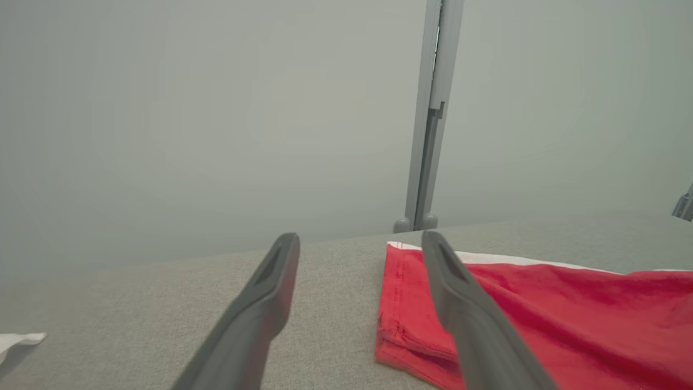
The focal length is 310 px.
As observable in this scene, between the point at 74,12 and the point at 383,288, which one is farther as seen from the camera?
the point at 74,12

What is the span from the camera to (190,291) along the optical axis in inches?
12.08

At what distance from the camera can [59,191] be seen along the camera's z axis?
1.751ft

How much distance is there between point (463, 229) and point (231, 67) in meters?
0.449

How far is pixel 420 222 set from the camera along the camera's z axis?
2.478 feet

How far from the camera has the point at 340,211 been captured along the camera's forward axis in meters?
0.678

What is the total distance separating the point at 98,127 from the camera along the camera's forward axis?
0.515 meters

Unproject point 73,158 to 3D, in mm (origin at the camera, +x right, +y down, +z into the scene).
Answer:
(-446, -60, 521)

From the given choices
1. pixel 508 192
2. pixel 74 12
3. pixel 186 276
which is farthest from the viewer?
pixel 508 192

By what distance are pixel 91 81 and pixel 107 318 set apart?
1.300 ft

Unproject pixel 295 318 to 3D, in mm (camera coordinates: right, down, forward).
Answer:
(-44, 107, 261)

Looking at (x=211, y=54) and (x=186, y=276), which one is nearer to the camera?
(x=186, y=276)

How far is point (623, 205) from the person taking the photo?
2.866ft

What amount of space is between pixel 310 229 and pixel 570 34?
0.692 metres

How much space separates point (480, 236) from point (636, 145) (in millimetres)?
758

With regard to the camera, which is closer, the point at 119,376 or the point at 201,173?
the point at 119,376

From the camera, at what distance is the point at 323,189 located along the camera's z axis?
649mm

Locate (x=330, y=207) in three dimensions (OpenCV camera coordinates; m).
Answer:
(-0.033, 0.027, 0.669)

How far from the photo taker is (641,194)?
0.874m

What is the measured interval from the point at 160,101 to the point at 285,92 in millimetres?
200

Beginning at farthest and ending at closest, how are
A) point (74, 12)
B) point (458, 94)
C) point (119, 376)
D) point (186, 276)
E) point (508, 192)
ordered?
point (508, 192) > point (458, 94) > point (74, 12) > point (186, 276) > point (119, 376)

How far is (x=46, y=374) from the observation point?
0.713ft

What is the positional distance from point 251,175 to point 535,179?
0.688 metres
